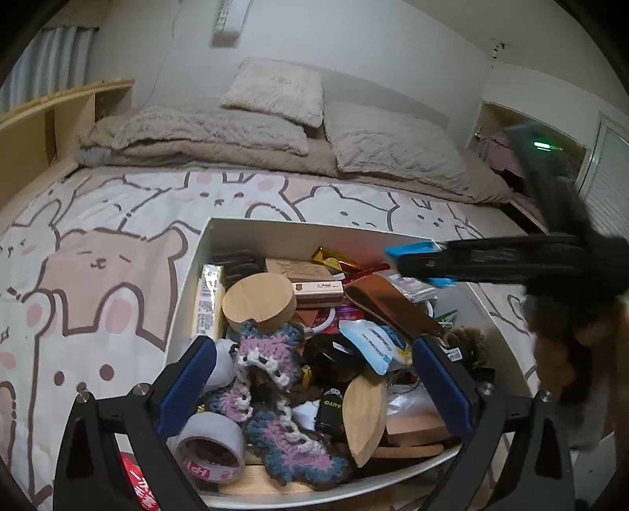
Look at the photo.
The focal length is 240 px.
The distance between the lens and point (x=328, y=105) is 88 centimeters.
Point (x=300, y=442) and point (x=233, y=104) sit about 92 centimeters from each other.
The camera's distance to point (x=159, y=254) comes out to 34 centimeters.
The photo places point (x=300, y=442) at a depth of 12 centimeters.
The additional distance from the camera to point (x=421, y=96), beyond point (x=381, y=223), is 39 centimeters.
